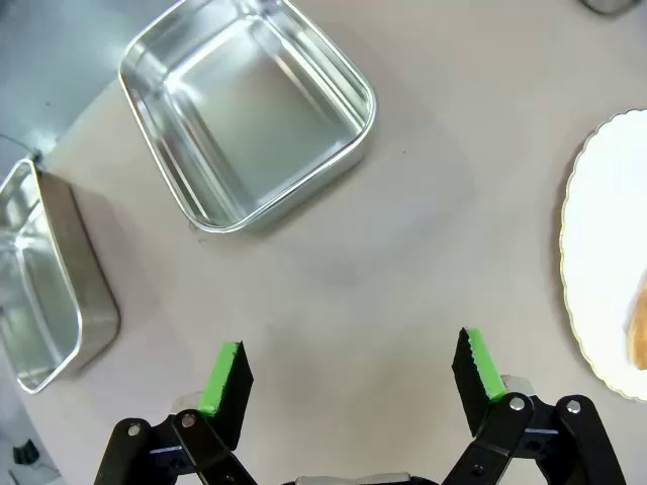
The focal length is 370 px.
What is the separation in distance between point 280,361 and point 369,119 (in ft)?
0.539

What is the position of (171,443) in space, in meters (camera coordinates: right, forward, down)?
(-0.043, 0.086, 0.054)

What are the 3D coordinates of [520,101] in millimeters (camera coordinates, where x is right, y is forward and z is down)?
(142, 225, -106)

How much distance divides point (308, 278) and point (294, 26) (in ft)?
0.598

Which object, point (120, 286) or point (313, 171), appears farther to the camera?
point (120, 286)

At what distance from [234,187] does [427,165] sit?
0.439 ft

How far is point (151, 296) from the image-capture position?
0.262m

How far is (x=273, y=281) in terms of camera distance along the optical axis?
0.807 feet

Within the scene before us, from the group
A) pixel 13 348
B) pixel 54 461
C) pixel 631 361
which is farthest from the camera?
pixel 54 461

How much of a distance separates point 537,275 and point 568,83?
0.152m

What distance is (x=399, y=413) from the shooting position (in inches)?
8.82

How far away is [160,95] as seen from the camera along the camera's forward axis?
0.838 ft

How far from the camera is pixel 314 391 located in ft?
0.771

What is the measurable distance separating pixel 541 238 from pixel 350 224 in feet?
0.428

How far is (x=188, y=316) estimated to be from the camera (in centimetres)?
25.5

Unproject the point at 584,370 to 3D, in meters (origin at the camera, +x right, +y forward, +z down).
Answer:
(0.184, 0.202, 0.086)

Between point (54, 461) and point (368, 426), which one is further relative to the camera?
point (54, 461)

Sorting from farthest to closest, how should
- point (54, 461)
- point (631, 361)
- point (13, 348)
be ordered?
point (54, 461) > point (13, 348) > point (631, 361)

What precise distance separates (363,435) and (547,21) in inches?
13.93

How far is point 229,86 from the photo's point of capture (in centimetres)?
25.9

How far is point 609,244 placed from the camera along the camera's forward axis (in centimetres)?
20.0

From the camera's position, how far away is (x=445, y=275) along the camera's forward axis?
22.7cm

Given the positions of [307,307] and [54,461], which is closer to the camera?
[307,307]
